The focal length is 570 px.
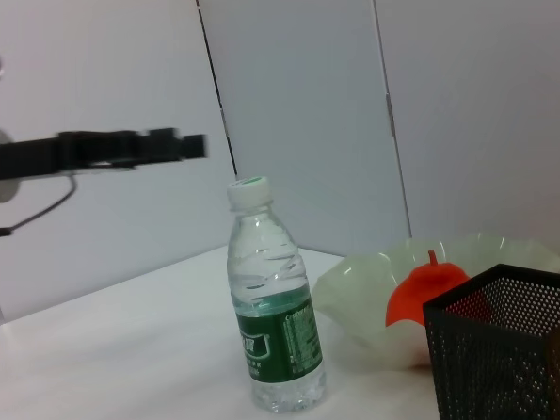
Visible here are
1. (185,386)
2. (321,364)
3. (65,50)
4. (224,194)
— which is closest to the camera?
(321,364)

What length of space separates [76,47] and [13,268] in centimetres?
32.5

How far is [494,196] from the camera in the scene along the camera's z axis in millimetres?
542

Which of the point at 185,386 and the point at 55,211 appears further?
the point at 55,211

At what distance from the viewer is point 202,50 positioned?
3.022ft

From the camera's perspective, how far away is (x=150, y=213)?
0.911 metres

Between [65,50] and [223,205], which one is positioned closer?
[65,50]

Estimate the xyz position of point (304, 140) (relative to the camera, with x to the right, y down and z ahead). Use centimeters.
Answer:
(3.4, -9.5, 77.8)

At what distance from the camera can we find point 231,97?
91.4 cm

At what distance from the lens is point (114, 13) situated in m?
0.842

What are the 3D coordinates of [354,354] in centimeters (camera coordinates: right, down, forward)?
(6.6, 12.9, 51.0)

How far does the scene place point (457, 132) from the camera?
55.6 cm

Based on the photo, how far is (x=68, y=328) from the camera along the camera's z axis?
0.735 metres

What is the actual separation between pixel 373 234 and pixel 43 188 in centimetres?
47.0

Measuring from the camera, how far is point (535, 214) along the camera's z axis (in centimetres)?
51.1

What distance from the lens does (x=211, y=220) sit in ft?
3.180

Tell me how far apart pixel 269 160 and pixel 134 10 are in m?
0.298

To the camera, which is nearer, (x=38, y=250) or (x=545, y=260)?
(x=545, y=260)

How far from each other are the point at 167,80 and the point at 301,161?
26.4 cm

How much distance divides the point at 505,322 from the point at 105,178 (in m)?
0.667

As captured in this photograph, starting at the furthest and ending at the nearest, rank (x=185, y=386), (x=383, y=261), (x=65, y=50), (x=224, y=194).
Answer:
(x=224, y=194) → (x=65, y=50) → (x=383, y=261) → (x=185, y=386)

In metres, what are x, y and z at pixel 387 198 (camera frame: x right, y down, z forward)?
(0.127, -0.014, 0.673)

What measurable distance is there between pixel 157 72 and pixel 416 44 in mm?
459
